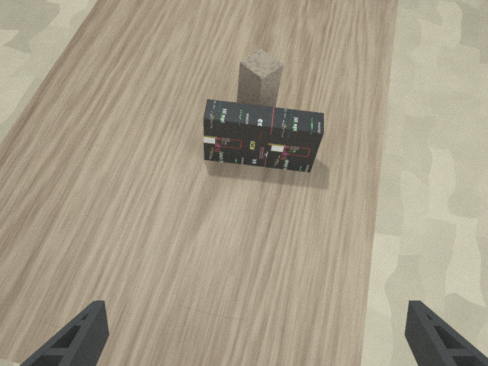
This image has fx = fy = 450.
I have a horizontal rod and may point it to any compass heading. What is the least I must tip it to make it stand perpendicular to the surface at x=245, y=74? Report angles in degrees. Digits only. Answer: 0
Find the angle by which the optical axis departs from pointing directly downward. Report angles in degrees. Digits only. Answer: 32
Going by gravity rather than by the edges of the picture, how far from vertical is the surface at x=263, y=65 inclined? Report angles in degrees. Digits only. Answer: 90
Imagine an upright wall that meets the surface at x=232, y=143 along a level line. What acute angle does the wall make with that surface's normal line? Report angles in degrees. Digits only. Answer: 90
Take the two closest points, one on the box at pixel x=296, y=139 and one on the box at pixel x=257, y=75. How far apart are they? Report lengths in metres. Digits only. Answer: 0.024
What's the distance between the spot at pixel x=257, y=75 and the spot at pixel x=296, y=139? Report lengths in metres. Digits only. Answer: 0.073
